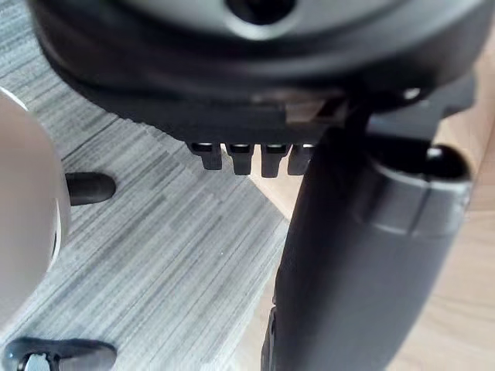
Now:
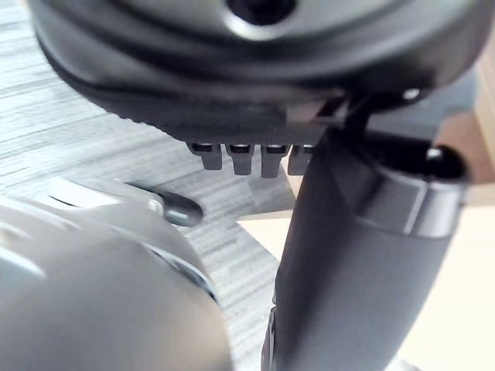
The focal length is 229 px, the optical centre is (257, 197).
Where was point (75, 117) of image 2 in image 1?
out of view
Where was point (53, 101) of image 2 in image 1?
out of view
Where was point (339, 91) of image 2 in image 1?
on the gripper
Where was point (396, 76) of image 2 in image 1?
on the gripper
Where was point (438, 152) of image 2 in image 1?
on the gripper
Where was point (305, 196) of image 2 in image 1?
on the gripper
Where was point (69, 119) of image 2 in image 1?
out of view
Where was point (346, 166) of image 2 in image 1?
on the gripper
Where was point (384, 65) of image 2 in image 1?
on the gripper
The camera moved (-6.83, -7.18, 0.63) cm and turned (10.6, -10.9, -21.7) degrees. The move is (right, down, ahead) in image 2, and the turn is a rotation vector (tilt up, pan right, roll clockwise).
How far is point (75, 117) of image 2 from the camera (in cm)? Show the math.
Match in image 1: out of view, so can't triangulate
Depth by eye ≈ 49.6 cm
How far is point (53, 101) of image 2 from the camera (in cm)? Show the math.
Match in image 1: out of view, so can't triangulate
Depth by eye ≈ 48.4 cm
